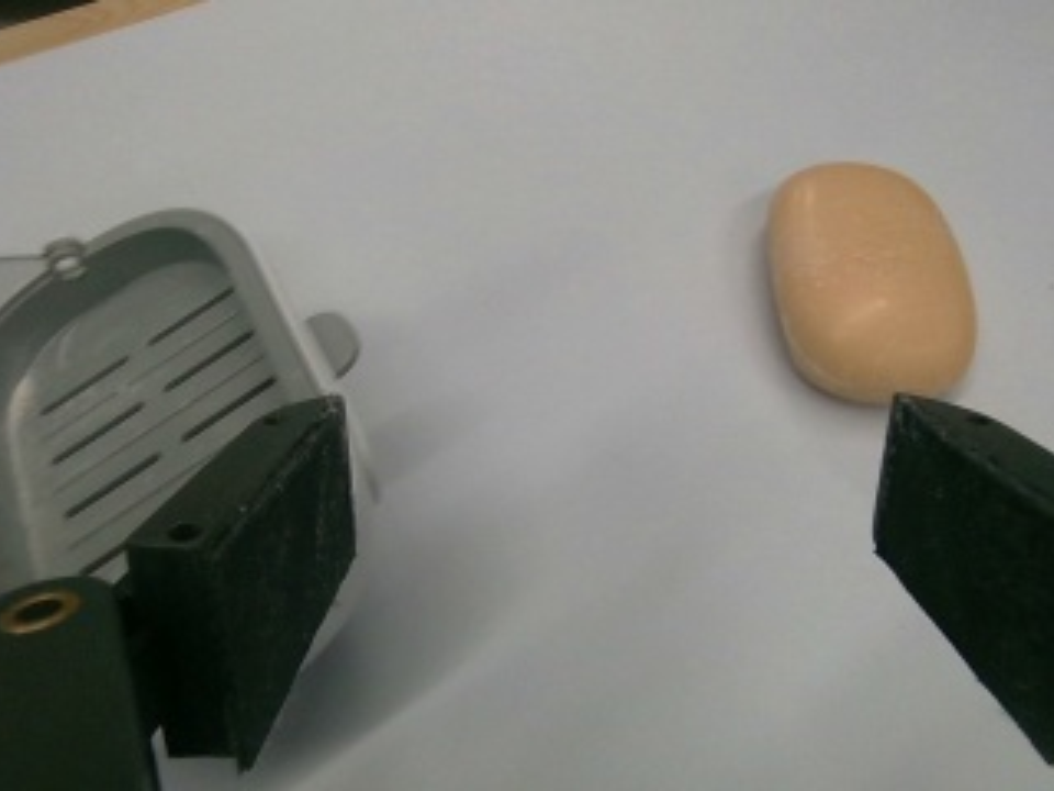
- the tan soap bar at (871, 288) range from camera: 202 mm
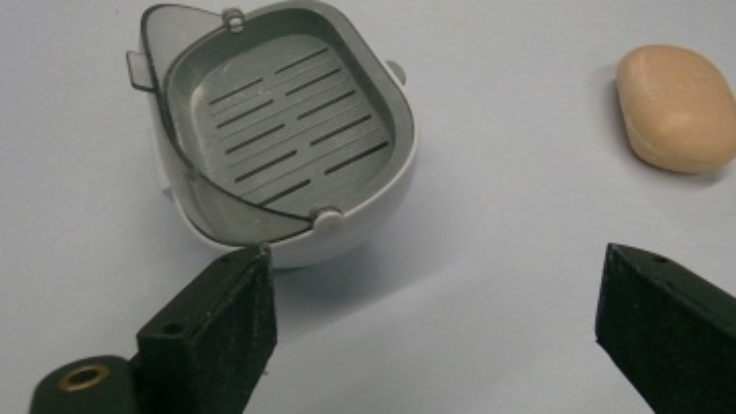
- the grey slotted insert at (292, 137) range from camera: 173 mm
